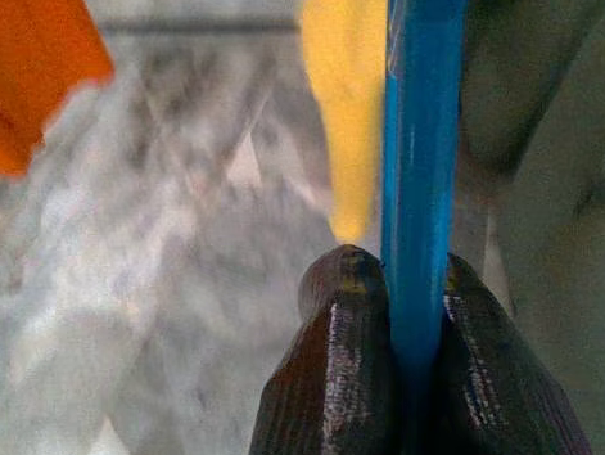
- From this vantage point, how far off is the spot at pixel (472, 230) in cm? Roughly is fine. Spell it out.
- Eighty-nine centimetres.
- Report the depth value at the spot at pixel (73, 383). Measure in cm. Roughly is fine. Spell it out.
- Eighty centimetres.
- Is the spot at pixel (154, 375) out past 100 centimetres from the camera? True or false?
- False.
- Which is nearest the camera out of the spot at pixel (113, 377) and the spot at pixel (599, 206)?
- The spot at pixel (599, 206).
- Camera-to-spot at pixel (21, 451) range in cm? Roughly is fine. Spell it out.
- Seventy-seven centimetres.
- Give me the depth of the spot at pixel (225, 292). Measure in cm. Roughly is fine. Spell it out.
- Eighty-five centimetres.
- What is the true 3D distance from the spot at pixel (73, 383) to the spot at pixel (21, 451) in cm? Roughly is fine. Spell it out.
- Eleven centimetres.
